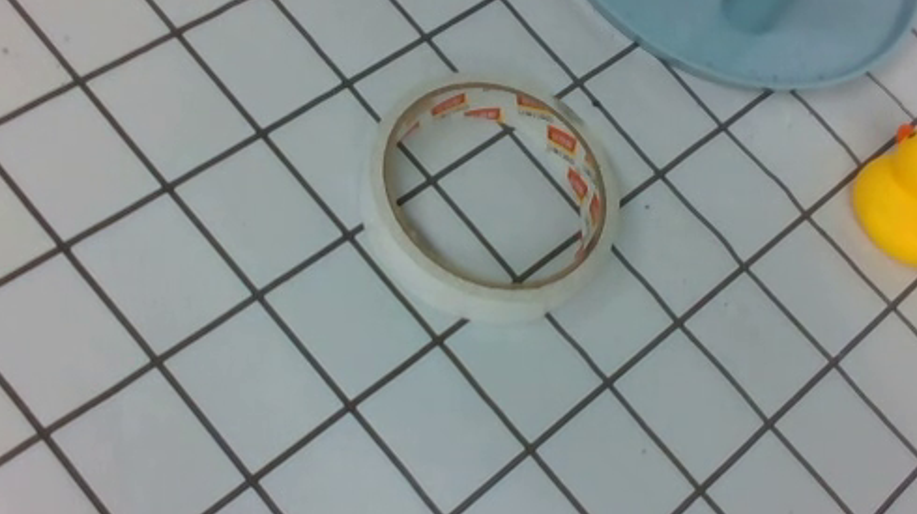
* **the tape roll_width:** 4 in
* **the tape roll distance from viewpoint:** 17 in
